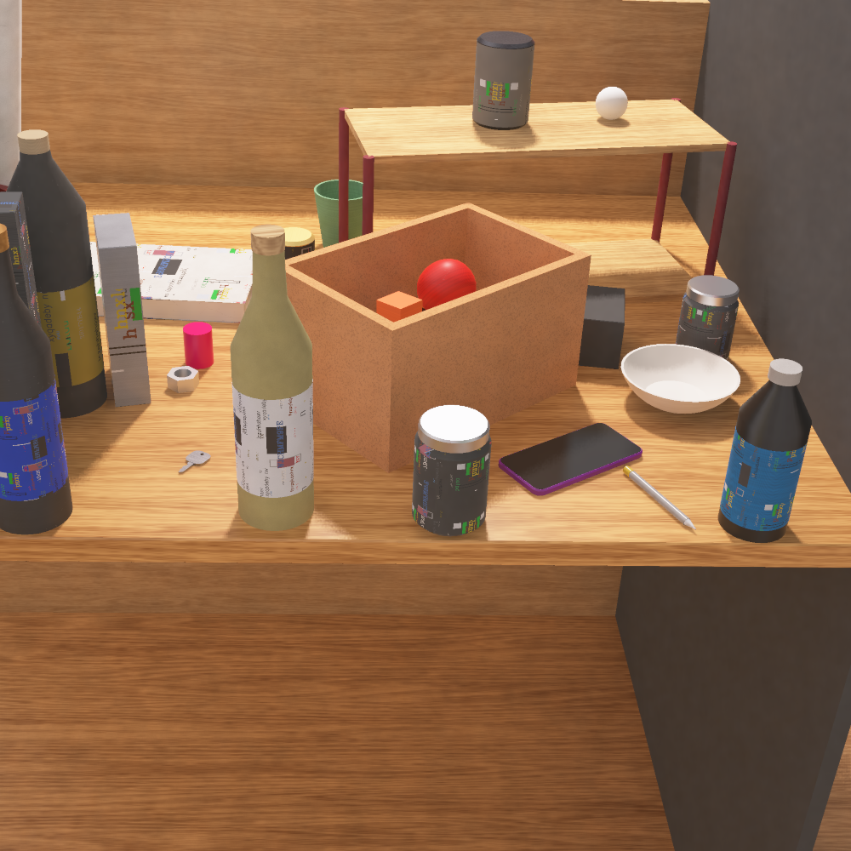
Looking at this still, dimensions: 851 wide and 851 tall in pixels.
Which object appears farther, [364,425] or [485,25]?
[485,25]

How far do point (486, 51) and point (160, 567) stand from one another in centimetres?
128.1

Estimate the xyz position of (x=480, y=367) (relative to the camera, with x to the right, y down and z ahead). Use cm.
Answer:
(6.0, -6.3, 133.8)

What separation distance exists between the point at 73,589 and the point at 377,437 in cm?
133.0

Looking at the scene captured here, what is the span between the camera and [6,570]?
2.391 meters

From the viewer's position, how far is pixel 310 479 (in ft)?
3.966

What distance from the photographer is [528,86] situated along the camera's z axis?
1.579m

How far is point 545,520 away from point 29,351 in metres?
0.524

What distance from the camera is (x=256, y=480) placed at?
1.183 meters

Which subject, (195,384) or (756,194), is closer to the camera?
(195,384)

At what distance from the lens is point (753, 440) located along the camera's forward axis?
3.849 feet

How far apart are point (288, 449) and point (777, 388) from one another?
0.465 m

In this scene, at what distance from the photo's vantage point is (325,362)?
1324 millimetres

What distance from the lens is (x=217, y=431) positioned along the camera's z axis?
136.2 centimetres

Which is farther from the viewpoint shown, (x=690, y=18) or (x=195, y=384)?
(x=690, y=18)

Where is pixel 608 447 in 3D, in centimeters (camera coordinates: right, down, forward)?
(20.1, 2.4, 135.1)

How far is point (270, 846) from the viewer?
1988 millimetres
